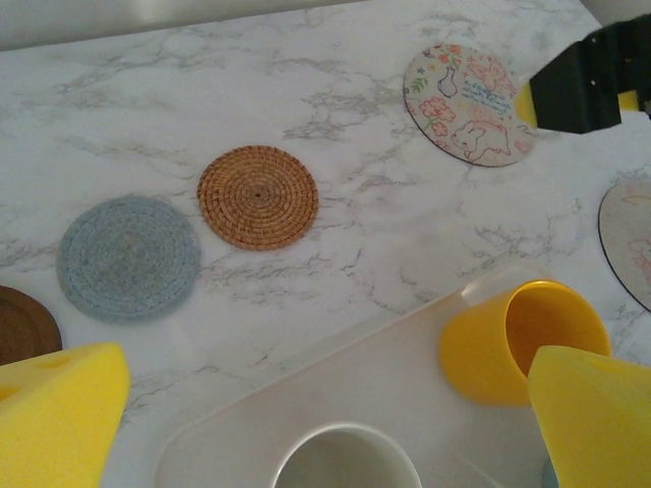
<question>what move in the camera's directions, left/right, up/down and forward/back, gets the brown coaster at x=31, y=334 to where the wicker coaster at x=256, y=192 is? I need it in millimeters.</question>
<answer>144 right, 110 up, 86 forward</answer>
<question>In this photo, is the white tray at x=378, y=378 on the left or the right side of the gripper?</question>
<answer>right</answer>
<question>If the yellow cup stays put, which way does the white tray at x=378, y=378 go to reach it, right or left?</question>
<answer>right</answer>
